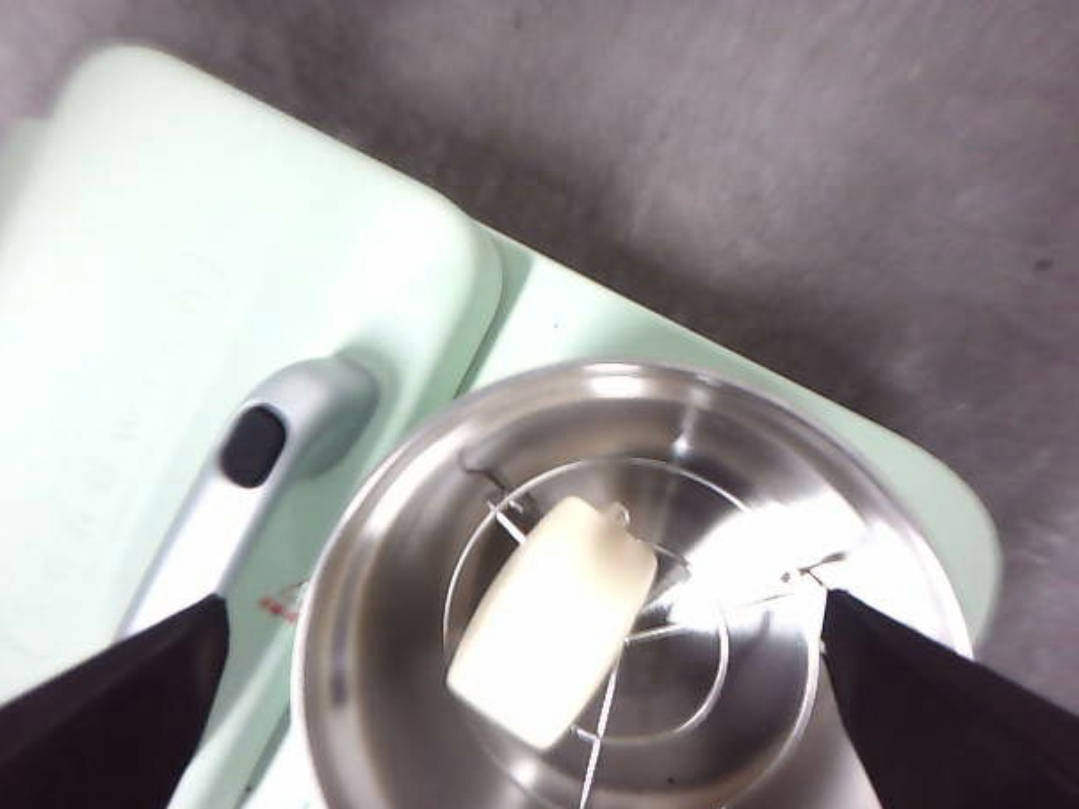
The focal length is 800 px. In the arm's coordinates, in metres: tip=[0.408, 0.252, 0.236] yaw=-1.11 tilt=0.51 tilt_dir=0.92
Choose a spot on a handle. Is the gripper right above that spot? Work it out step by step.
Handle: pixel (301, 419)
Spot straight below the gripper: (604, 568)
Error right in the image ~ -0.081 m
Error up in the image ~ 0.038 m
Image right, in the arm's axes = (cos(yaw), sin(yaw)) = (cos(-1.11), sin(-1.11)) = (0.445, -0.896)
Image up, in the arm's axes = (-sin(yaw), cos(yaw)) = (0.896, 0.445)
Move = error right * image right + error up * image up = -0.081 * (0.445, -0.896) + 0.038 * (0.896, 0.445) = (-0.002, 0.089) m
New position = tip + move = (0.408, 0.252) + (-0.002, 0.089) = (0.406, 0.341) m
Length of the move = sqrt((-0.002)**2 + 0.089**2) = 0.089 m
Lined up (within 0.02 m)? 0.089 >= 0.02, so no
